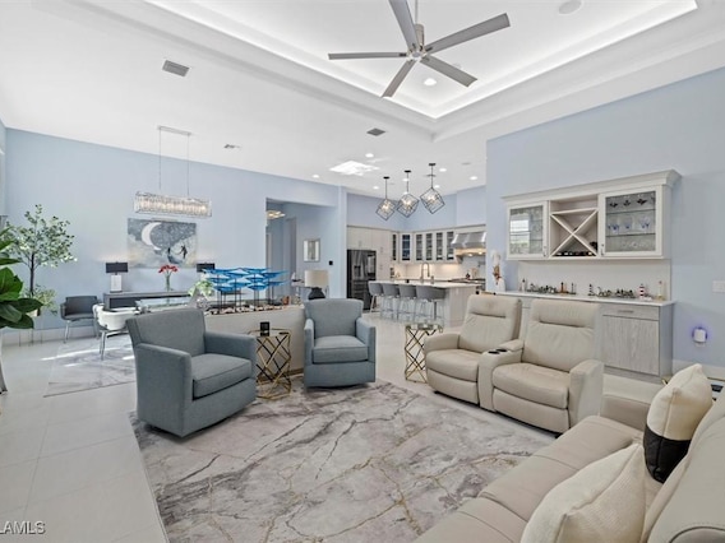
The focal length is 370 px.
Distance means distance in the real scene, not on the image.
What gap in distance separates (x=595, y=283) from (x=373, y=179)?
5.63 metres

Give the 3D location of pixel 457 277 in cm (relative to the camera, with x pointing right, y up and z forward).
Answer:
(279, -17, 1096)

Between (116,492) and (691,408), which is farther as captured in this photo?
(116,492)

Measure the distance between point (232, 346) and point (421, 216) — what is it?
9.26 meters

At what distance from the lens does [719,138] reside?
4.08 m

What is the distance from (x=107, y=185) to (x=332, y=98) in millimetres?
4840

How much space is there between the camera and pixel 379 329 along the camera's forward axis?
7.67m

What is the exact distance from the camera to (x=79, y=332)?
6.68 metres

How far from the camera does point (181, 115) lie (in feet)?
18.0

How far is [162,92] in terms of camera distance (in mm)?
4736

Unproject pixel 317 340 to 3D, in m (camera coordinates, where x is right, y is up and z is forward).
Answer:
(-0.50, -0.76, 4.11)

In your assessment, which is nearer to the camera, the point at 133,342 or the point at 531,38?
the point at 133,342

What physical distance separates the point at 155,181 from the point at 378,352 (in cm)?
563

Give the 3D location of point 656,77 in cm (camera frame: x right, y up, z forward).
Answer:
(333, 220, 421)

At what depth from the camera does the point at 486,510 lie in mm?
1303

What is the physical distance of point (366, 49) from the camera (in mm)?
4328

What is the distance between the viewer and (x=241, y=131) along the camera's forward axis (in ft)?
20.1

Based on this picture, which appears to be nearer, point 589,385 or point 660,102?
point 589,385

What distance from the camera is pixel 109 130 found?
6169 mm

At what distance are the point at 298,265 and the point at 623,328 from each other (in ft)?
28.7

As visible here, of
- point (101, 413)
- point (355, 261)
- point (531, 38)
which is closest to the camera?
point (101, 413)

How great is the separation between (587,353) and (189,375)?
318 centimetres

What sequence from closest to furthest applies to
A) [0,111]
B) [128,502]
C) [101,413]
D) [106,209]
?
[128,502] < [101,413] < [0,111] < [106,209]
